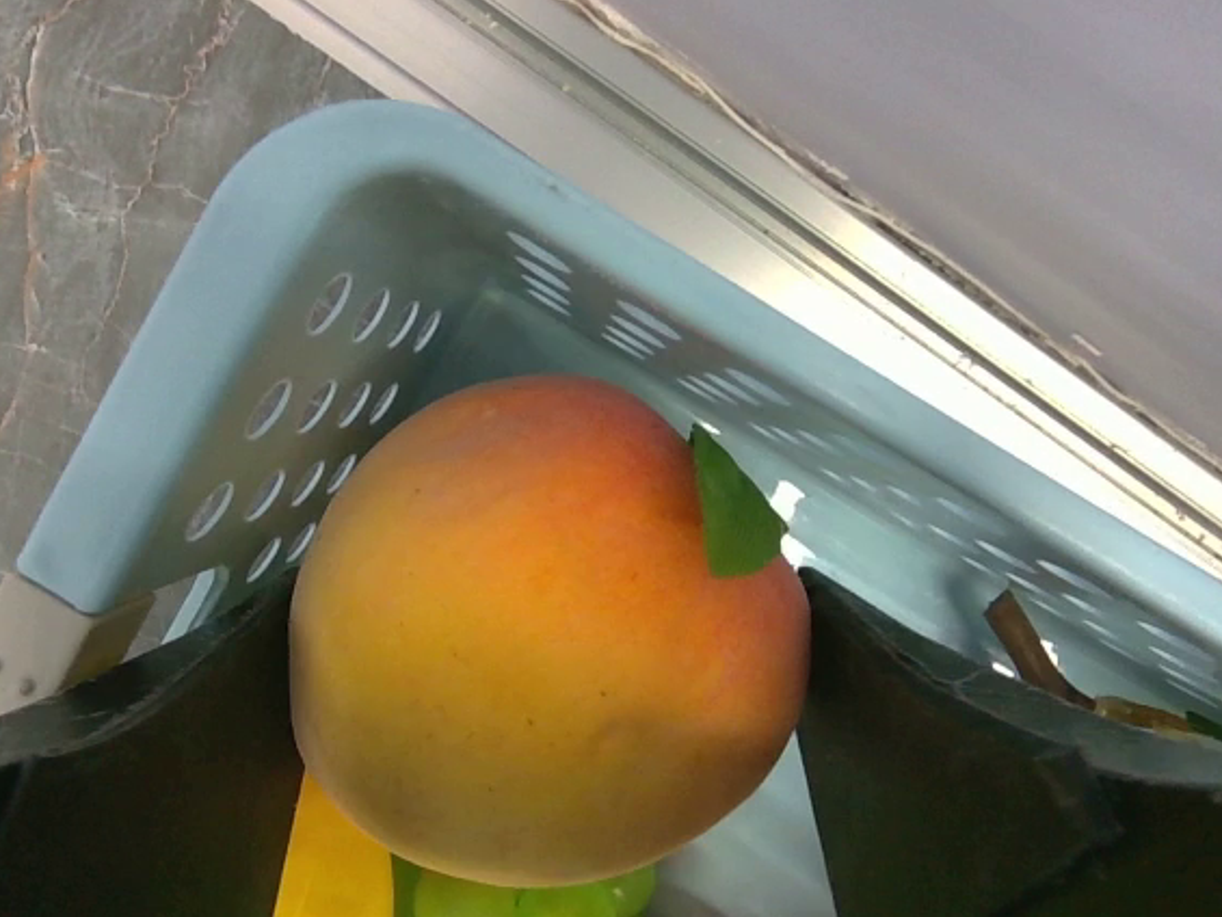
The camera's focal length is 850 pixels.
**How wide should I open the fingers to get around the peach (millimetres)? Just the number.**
59

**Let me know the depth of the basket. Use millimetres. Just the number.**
106

